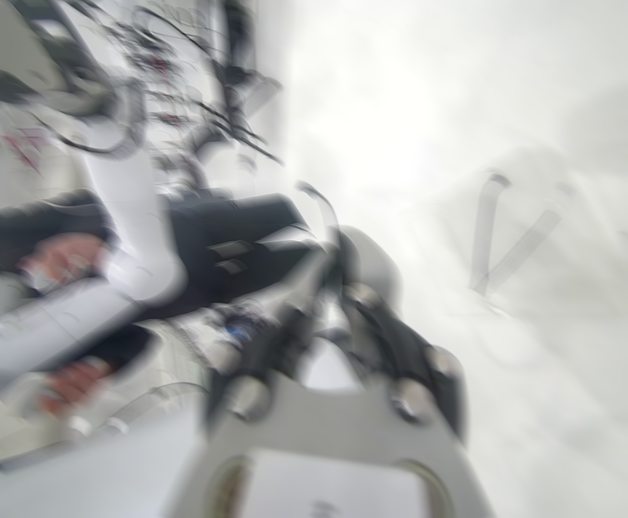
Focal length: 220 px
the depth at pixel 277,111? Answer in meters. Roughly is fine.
2.0 m.
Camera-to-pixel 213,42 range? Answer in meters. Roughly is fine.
Somewhere near 2.0 m.
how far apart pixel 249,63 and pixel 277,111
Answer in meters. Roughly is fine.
Looks like 0.7 m.
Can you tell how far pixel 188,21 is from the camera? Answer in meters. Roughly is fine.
Roughly 2.1 m from the viewpoint.
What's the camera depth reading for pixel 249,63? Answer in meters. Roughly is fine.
Its depth is about 2.2 m.
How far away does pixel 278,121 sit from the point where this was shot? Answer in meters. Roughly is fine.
Maybe 2.0 m.
